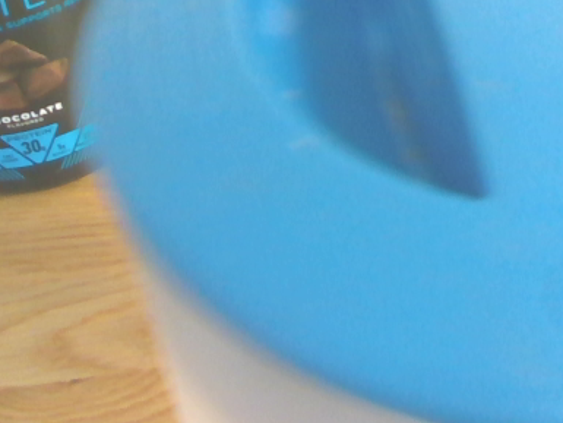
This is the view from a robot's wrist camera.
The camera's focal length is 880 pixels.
In terms of distance to the camera, which is greater: the point at (67, 422) or the point at (95, 204)? point at (95, 204)
What is the Euclidean distance between the point at (54, 363) and the point at (95, 204), in inches? No need to be exact. Digits only. 3
Please determine how far apart the point at (67, 422) and the point at (78, 47) are. Measure in inches. No need to be exact. Digits only. 6
How far is the point at (78, 47) from me, looking through this camera, in inches? No need to be exact. Digits only. 14
Say the depth of the point at (54, 363). Measure in inches. No need to be exact. Digits only. 15
